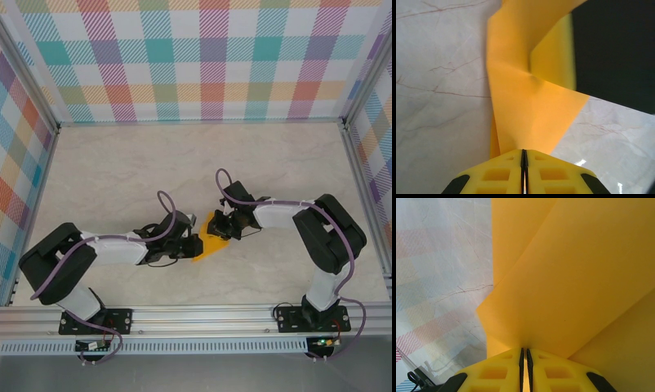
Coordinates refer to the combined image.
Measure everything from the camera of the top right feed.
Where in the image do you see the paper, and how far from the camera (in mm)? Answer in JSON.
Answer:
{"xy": [529, 105], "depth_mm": 109}

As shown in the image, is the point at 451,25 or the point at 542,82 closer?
the point at 451,25

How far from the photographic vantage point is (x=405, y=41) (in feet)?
0.229

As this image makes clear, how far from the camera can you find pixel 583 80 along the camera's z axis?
0.071 m

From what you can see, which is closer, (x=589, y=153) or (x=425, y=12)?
(x=425, y=12)

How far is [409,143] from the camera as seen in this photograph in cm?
7.3

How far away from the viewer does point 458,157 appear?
0.279 feet

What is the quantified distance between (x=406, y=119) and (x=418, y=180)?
30 mm

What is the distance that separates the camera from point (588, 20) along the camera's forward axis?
6.6cm

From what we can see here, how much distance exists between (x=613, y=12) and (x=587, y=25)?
10mm

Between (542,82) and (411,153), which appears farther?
(542,82)

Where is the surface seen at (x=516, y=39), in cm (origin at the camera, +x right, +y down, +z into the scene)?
(-0.4, -3.7, 10.0)

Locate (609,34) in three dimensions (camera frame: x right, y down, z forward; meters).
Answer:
(0.034, -0.025, 0.062)

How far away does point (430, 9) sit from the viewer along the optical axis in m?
0.075

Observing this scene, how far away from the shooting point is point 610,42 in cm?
6.3

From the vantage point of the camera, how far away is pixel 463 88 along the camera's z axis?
8.5 centimetres

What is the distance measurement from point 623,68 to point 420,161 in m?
0.099

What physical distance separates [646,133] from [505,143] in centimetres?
23.8
